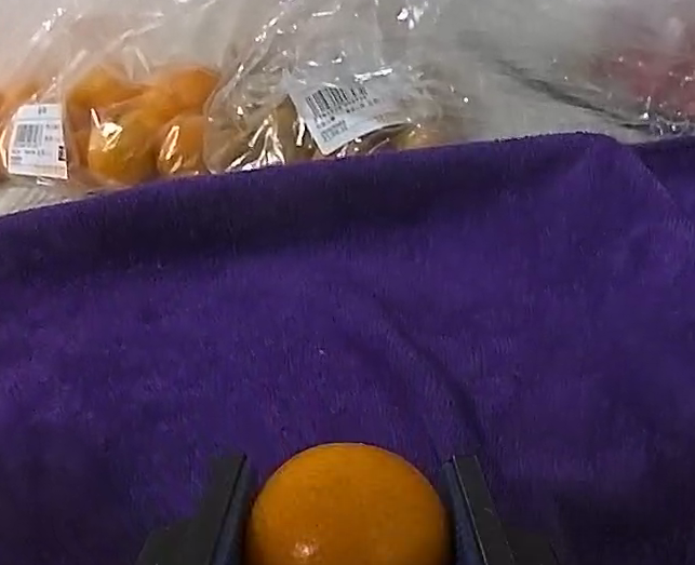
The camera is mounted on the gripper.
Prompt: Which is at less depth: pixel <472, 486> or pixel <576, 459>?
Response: Pixel <472, 486>

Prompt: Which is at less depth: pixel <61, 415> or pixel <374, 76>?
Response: Pixel <61, 415>

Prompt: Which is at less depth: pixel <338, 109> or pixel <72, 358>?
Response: Pixel <72, 358>

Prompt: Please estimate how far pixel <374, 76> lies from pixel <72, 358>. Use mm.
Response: 153 mm

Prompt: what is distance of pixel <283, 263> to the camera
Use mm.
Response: 229 mm

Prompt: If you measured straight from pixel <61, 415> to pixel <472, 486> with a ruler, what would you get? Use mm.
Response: 142 mm

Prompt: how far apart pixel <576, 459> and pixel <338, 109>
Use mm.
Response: 165 mm

